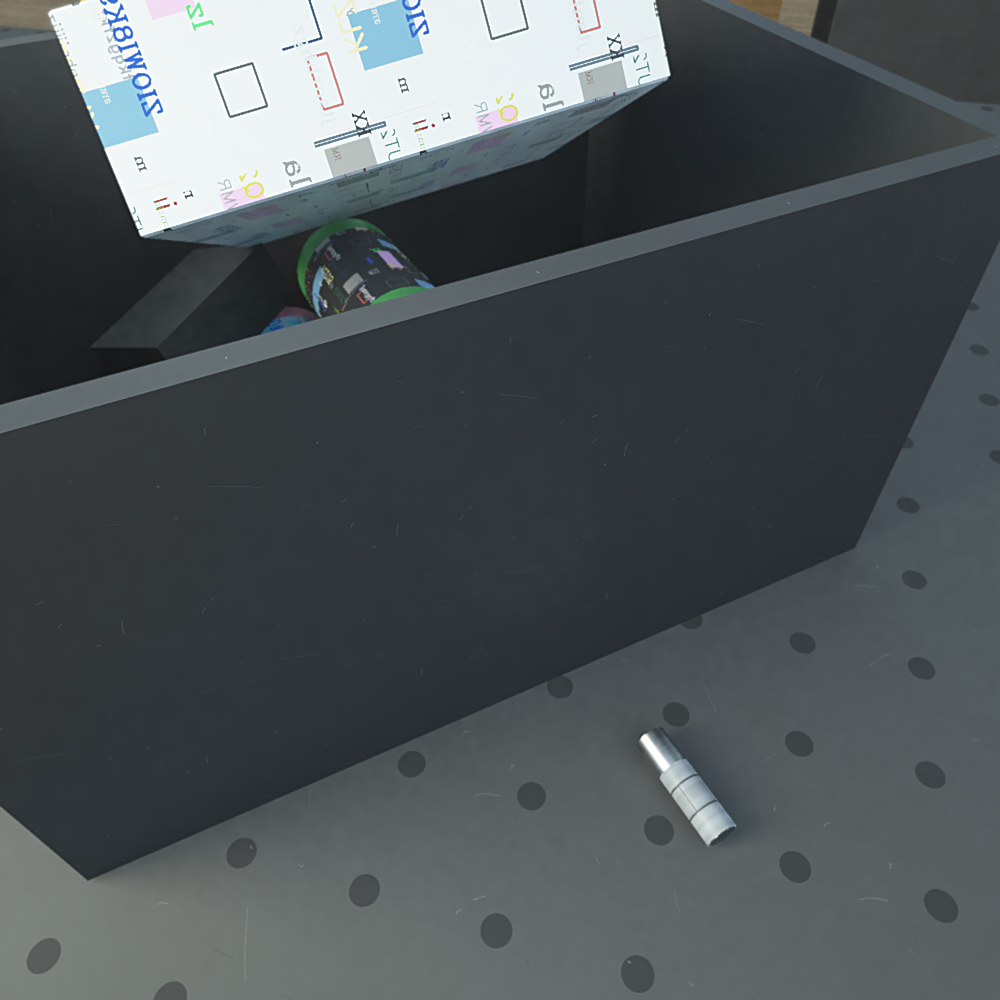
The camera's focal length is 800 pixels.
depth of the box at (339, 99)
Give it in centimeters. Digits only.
23.9

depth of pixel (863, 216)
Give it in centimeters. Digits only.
26.3

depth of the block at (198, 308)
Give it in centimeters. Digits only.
39.6

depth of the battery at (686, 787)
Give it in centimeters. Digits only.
33.5

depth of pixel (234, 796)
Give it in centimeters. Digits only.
33.4

